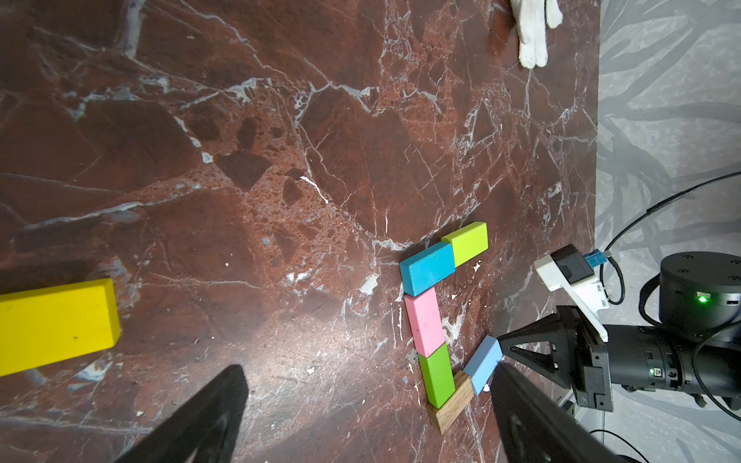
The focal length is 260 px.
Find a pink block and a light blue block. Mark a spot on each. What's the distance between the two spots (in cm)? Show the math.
Pink block: at (423, 311), depth ≈ 24.8 cm
Light blue block: at (428, 267), depth ≈ 24.8 cm
Gap across the image ≈ 3.9 cm
Depth gap = 24.8 - 24.8 = 0.0 cm
Total distance = √(gap across the image² + depth gap²) = √(3.9² + 0.0²) = 3.9 cm
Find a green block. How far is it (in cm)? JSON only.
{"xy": [436, 364], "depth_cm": 26.4}
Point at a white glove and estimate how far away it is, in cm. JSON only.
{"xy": [533, 60], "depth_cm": 34.4}
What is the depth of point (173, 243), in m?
0.15
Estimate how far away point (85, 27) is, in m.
0.12
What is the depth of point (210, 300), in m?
0.16
